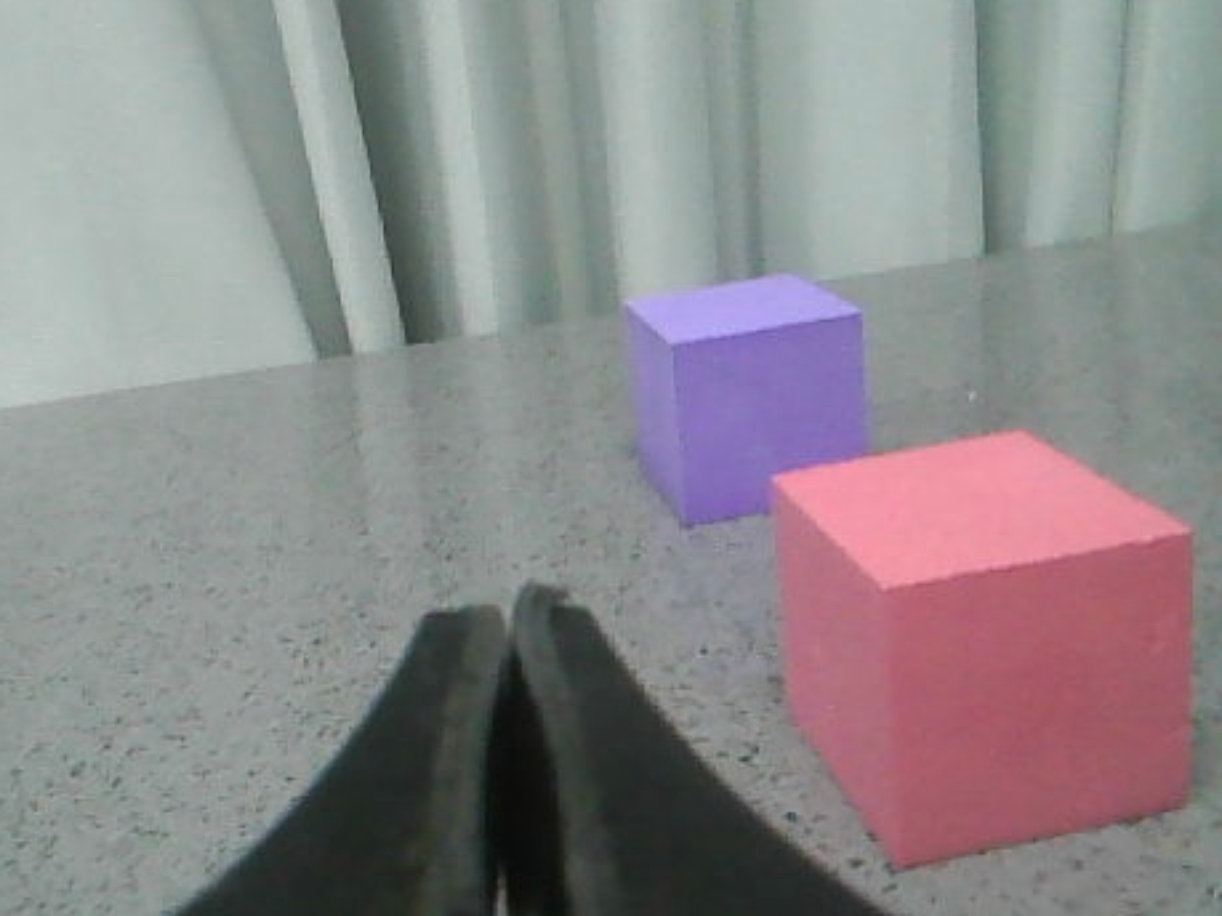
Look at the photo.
Which vertical direction in the frame gets the pink-red cube at (989, 603) over to the purple cube at (746, 368)?
Up
Along the horizontal axis of the image, is the purple cube at (746, 368) left or right of the pink-red cube at (989, 603)?
Left
does moving the pink-red cube at (989, 603) to the purple cube at (746, 368) mean bringing it closer to the camera or farther from the camera?
Farther
Is the pink-red cube at (989, 603) under 20 cm wide?
Yes
